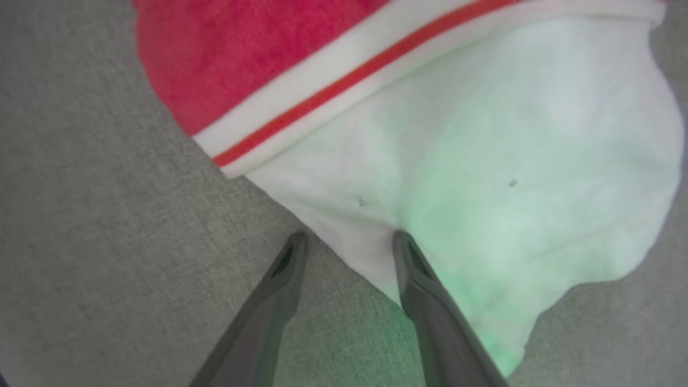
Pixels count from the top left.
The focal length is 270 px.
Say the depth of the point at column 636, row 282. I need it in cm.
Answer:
Approximately 12.9 cm.
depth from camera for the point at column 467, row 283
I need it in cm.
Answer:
The depth is 11.1 cm.
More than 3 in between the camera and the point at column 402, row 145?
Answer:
yes
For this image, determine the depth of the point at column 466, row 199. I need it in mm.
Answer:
Maybe 106 mm.
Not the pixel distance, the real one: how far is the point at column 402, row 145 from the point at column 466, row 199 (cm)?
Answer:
I get 3.5 cm.
